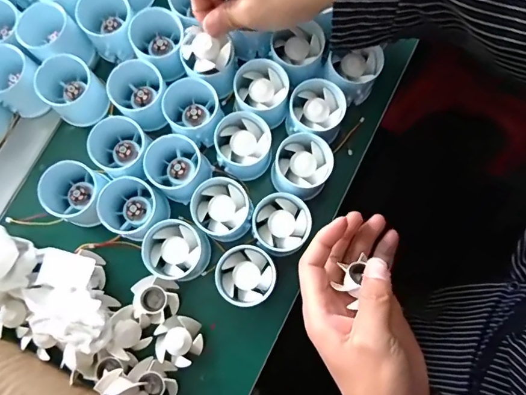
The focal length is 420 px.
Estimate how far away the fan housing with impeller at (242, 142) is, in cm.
39.9
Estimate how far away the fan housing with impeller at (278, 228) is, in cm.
38.9
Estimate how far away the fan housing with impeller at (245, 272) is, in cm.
38.0
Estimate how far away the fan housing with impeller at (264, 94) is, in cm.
40.8
